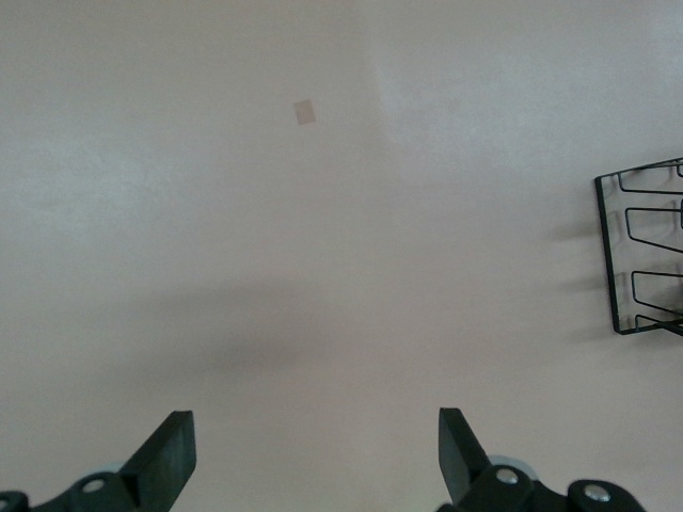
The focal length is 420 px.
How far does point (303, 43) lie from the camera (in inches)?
21.14

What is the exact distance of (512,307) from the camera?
0.587 metres

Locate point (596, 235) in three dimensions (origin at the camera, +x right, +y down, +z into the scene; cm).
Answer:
(34.7, -3.5, 56.7)

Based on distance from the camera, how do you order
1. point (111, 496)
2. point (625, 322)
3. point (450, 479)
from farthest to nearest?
point (625, 322) → point (450, 479) → point (111, 496)

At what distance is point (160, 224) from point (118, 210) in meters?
0.062

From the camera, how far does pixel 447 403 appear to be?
61.3 cm

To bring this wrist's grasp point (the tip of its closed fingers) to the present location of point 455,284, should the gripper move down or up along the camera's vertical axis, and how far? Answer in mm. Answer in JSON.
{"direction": "up", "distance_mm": 29}

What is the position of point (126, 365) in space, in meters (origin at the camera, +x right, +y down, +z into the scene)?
(-0.328, 0.157, 0.617)

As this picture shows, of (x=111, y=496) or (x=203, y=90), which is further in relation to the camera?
(x=203, y=90)

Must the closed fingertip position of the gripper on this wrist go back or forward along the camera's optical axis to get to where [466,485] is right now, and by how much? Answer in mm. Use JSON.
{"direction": "back", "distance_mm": 50}

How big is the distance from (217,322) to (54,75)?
1.311 ft

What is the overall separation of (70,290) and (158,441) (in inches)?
23.04

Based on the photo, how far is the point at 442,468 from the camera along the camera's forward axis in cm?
14.1

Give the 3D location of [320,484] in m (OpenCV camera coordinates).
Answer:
(-0.038, 0.349, 0.640)

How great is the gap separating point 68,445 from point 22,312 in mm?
220

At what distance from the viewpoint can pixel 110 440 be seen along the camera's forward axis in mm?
637

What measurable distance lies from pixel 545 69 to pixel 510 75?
0.150 feet

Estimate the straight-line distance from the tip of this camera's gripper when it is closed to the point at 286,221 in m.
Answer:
0.434

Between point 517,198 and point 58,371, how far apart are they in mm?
718

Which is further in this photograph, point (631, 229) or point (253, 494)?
point (253, 494)

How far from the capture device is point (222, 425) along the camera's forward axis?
0.629 m

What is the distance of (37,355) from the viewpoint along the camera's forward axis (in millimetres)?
618

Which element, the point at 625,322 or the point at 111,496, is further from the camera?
the point at 625,322

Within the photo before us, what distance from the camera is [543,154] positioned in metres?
0.552

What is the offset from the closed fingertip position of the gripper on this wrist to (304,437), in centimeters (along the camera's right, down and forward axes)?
(-5.1, 20.8, 46.4)

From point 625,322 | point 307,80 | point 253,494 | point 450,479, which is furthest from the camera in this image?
point 253,494

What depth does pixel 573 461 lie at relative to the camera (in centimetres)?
62.2
